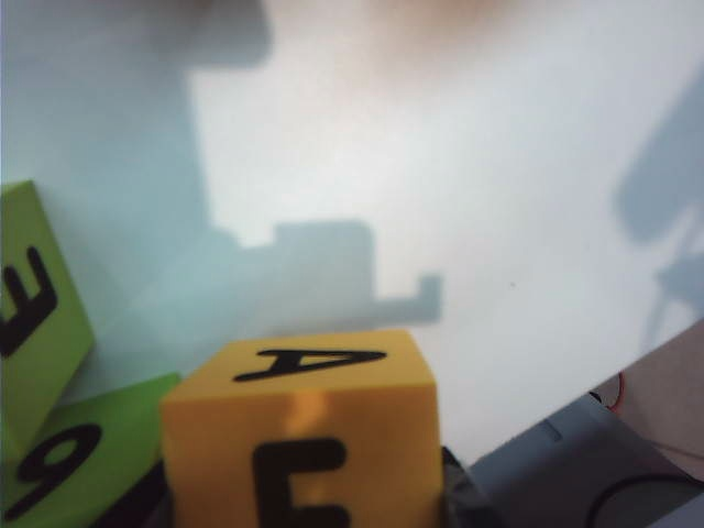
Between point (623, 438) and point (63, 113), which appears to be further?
point (623, 438)

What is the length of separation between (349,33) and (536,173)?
73 millimetres

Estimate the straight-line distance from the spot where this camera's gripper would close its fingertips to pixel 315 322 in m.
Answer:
0.073

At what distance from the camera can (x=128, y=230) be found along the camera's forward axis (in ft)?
0.472

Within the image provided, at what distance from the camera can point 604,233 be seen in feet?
0.570

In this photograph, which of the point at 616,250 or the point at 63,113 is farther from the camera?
the point at 616,250

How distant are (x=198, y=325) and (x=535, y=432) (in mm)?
430

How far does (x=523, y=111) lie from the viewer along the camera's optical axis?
6.03 inches

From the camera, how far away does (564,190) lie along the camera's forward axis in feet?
0.542

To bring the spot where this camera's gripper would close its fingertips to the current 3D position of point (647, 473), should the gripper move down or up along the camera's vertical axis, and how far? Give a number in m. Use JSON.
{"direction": "down", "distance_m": 0.130}

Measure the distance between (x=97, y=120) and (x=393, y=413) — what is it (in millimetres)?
108

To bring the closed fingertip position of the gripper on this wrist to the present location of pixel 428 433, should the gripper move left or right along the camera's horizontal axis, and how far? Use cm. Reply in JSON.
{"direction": "right", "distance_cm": 2.1}

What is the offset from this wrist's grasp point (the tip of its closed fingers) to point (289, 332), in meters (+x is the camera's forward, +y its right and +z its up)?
(0.070, -0.014, 0.016)

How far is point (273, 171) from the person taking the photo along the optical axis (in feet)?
0.478

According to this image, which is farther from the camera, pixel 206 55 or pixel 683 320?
pixel 683 320

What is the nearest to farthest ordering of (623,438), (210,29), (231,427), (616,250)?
1. (231,427)
2. (210,29)
3. (616,250)
4. (623,438)

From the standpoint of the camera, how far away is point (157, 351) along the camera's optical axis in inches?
6.25

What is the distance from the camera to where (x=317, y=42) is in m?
0.136

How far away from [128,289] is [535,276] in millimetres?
133

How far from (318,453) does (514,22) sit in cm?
12.7

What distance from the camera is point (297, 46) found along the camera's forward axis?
5.34 inches

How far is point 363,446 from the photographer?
90 millimetres

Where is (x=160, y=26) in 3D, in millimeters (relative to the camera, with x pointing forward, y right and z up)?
(128, -51, 61)

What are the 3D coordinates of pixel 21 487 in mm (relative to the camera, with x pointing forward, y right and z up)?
(128, -87, -57)

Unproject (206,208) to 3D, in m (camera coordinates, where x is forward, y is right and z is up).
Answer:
(0.146, -0.045, 0.017)

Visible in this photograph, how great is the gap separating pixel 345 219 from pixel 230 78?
51mm

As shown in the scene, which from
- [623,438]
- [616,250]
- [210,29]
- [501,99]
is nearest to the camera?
[210,29]
